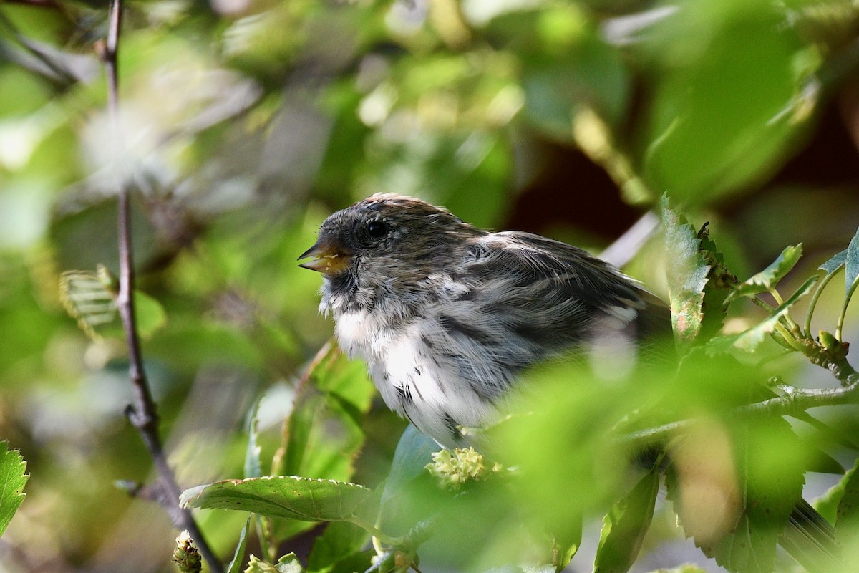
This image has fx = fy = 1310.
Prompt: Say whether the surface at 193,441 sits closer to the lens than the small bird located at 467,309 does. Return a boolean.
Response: false

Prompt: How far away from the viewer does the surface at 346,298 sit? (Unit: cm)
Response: 32.4 cm

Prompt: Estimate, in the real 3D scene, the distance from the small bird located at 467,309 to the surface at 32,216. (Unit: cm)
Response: 16.1 cm

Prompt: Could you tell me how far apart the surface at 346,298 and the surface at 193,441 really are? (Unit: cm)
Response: 6.3 cm

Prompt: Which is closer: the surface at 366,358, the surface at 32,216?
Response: the surface at 366,358

